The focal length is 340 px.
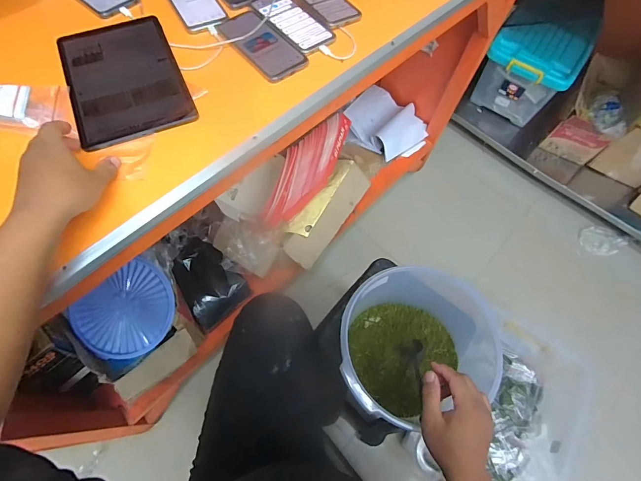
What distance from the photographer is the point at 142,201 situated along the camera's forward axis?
472mm

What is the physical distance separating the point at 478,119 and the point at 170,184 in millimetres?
1716

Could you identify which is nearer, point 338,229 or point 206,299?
point 206,299

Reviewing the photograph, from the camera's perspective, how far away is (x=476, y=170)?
1811mm

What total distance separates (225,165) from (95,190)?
16.0 cm

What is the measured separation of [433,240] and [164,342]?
1.677 m

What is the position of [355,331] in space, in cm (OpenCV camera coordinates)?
(7.3, 18.9, 70.0)

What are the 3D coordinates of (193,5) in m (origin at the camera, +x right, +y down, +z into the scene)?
(-0.233, -0.432, 0.619)

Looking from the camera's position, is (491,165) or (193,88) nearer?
(193,88)

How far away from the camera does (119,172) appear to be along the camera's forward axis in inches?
18.01

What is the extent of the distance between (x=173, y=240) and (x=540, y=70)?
1.537 metres

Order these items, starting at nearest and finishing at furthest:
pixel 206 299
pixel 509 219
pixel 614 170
pixel 206 299, pixel 614 170, pixel 509 219

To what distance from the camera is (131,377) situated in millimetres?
805

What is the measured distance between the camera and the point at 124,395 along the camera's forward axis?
0.783m

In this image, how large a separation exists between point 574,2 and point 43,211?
6.786 ft

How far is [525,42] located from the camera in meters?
1.455

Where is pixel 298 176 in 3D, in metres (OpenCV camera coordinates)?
(-0.064, -0.189, 0.991)

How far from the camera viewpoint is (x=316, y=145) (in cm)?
102.1

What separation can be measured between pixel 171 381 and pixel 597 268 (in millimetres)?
1857

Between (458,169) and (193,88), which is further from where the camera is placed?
(458,169)

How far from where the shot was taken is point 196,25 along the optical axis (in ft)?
1.960

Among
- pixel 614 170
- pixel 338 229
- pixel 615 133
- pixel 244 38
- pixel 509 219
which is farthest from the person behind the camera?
pixel 509 219

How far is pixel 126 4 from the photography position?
24.28 inches
